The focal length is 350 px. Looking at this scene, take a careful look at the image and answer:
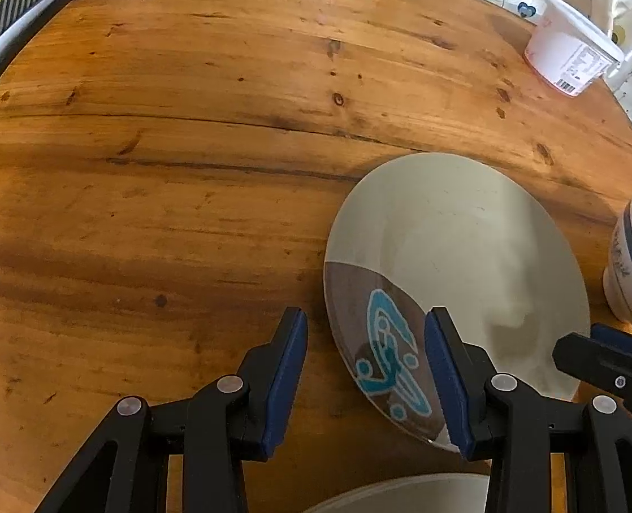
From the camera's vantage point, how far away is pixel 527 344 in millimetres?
145

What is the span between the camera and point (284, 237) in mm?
156

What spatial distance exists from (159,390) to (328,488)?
76mm

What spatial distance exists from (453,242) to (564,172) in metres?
0.162

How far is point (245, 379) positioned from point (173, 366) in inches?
2.14

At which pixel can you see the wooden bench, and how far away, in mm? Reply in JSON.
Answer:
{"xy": [167, 188], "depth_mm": 154}

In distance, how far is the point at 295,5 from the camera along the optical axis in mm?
245

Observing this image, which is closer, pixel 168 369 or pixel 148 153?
pixel 168 369

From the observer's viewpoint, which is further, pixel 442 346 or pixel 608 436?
pixel 442 346

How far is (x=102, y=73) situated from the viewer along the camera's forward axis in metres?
0.175

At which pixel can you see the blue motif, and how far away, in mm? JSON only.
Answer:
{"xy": [386, 351], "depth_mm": 127}

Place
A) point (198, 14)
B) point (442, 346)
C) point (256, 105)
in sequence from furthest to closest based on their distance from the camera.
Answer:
point (198, 14)
point (256, 105)
point (442, 346)

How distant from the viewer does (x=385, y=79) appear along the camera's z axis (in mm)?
219

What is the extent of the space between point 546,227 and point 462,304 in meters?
0.074

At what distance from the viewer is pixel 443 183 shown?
0.167 metres

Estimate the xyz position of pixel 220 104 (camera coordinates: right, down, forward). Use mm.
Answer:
(-57, -85, 180)

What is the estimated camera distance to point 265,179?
0.166 m

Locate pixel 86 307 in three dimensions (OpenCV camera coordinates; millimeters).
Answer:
(-99, 24, 125)

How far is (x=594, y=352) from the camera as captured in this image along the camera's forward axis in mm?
111
